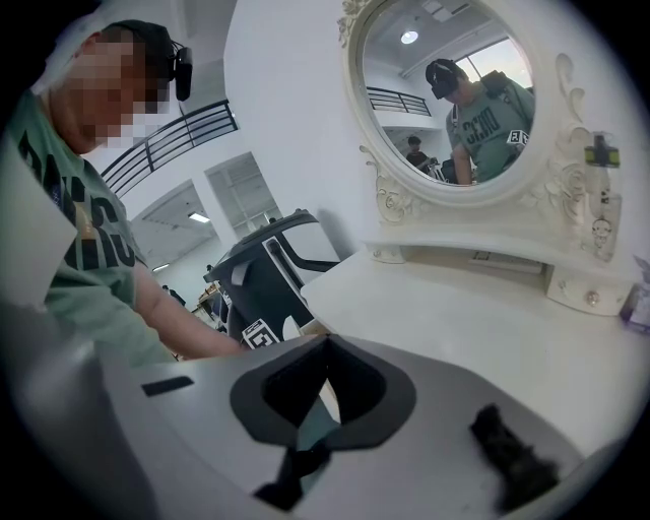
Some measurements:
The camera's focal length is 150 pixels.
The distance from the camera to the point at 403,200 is 18.2 in.
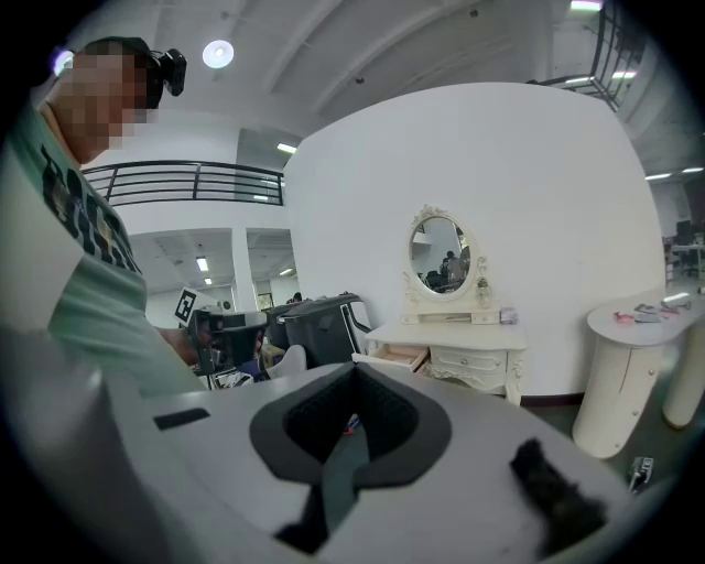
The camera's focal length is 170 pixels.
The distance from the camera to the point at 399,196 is 50.6 in.
